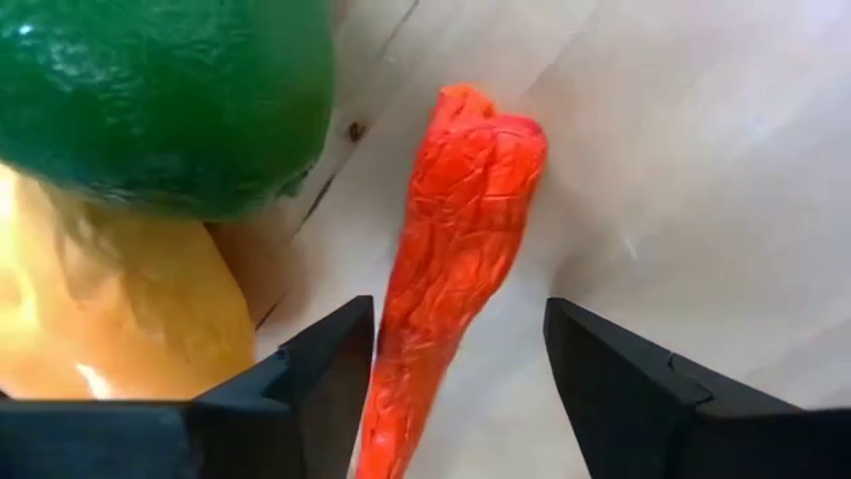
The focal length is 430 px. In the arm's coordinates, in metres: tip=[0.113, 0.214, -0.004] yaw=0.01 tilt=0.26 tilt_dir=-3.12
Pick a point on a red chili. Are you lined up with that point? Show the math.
Red chili: at (452, 266)
Going straight down, the gripper lands at: (468, 318)
Offset right in the picture ≈ -0.002 m
Offset up in the picture ≈ 0.019 m
Picture right, in the arm's axes = (cos(yaw), sin(yaw)) = (cos(0.01), sin(0.01)) = (1.000, 0.010)
Picture up, in the arm's axes = (-sin(yaw), cos(yaw)) = (-0.010, 1.000)
Move = offset right × picture right + offset up × picture up = -0.002 × (1.000, 0.010) + 0.019 × (-0.010, 1.000) = (-0.002, 0.019) m
New position = tip + move = (0.113, 0.214) + (-0.002, 0.019) = (0.111, 0.233) m
Distance to move = √((-0.002)² + 0.019²) = 0.019 m
Lined up (within 0.02 m)? 0.019 < 0.02, so yes
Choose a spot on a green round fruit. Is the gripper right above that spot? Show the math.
Green round fruit: at (158, 99)
Going straight down, the gripper lands at: (468, 318)
Offset right in the picture ≈ -0.037 m
Offset up in the picture ≈ 0.054 m
Picture right, in the arm's axes = (cos(yaw), sin(yaw)) = (cos(0.01), sin(0.01)) = (1.000, 0.010)
Picture up, in the arm's axes = (-sin(yaw), cos(yaw)) = (-0.010, 1.000)
Move = offset right × picture right + offset up × picture up = -0.037 × (1.000, 0.010) + 0.054 × (-0.010, 1.000) = (-0.038, 0.054) m
New position = tip + move = (0.113, 0.214) + (-0.038, 0.054) = (0.075, 0.268) m
Distance to move = √((-0.038)² + 0.054²) = 0.066 m
Lined up (within 0.02 m)? 0.066 ≥ 0.02, so no
